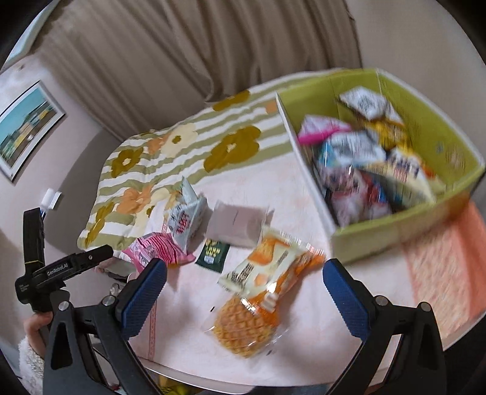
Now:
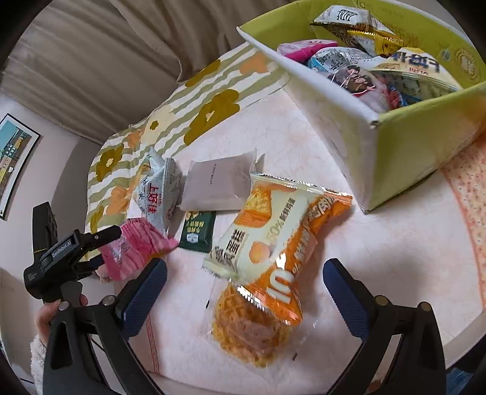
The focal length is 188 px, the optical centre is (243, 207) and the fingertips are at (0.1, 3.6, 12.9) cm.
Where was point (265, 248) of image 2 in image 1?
[265, 278]
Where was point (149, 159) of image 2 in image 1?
[181, 186]
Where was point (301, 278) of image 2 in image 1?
[282, 300]
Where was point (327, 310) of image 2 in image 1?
[295, 325]
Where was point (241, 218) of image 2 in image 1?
[253, 257]
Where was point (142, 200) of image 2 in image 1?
[173, 221]
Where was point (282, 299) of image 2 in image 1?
[269, 310]
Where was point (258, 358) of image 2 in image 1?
[244, 350]
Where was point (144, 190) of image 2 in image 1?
[177, 214]
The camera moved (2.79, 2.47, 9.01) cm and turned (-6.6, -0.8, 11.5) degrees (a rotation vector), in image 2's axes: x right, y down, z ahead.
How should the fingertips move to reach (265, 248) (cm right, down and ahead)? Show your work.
Same point in image 1: (265, 278)
Lens distortion: too large to triangulate
Estimated depth ≈ 13.8 cm
Right of the camera = (x − centre x) × depth ÷ focal length = (265 − 243) × 13.8 ÷ 188 = 1.6 cm
Down from the camera = (y − centre y) × depth ÷ focal length = (248 − 207) × 13.8 ÷ 188 = 3.0 cm
Offset = (right, down, depth) − fingertips = (1.6, 3.0, 13.8) − (0.1, 3.6, 12.9) = (1.5, -0.6, 0.9) cm
Between the fingers? maybe
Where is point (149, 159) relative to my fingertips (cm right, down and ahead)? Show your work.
Same point in image 1: (181, 186)
Lens distortion: too large to triangulate
Estimated depth ≈ 28.3 cm
Right of the camera ≈ -16.0 cm
Down from the camera ≈ -8.2 cm
Offset = (right, down, depth) − fingertips = (-16.0, -8.2, 28.3) − (0.1, 3.6, 12.9) = (-16.1, -11.8, 15.4) cm
Between the fingers? no
